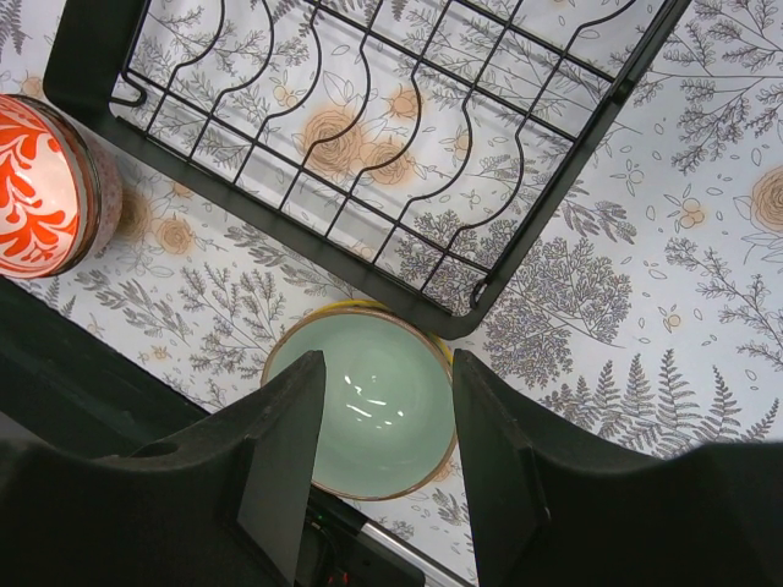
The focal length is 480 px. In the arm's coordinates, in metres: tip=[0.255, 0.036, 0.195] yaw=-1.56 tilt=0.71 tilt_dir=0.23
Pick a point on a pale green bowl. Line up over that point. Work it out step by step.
Pale green bowl: pixel (387, 437)
Where the gripper would land: (443, 277)
Gap right in the image ≈ -0.030 m
Gap up in the image ≈ -0.099 m
Image right, in the arm's axes = (cos(yaw), sin(yaw)) = (cos(-1.56), sin(-1.56)) = (0.011, -1.000)
Image up, in the arm's axes = (-sin(yaw), cos(yaw)) = (1.000, 0.011)
Move = gap right · image right + gap up · image up = -0.030 · (0.011, -1.000) + (-0.099) · (1.000, 0.011) = (-0.099, 0.029) m
Goal = tip + move = (0.255, 0.036) + (-0.099, 0.029) = (0.156, 0.065) m
Length of the move = √((-0.099)² + 0.029²) = 0.103 m
Lined up already (within 0.02 m)? 0.103 ≥ 0.02, so no
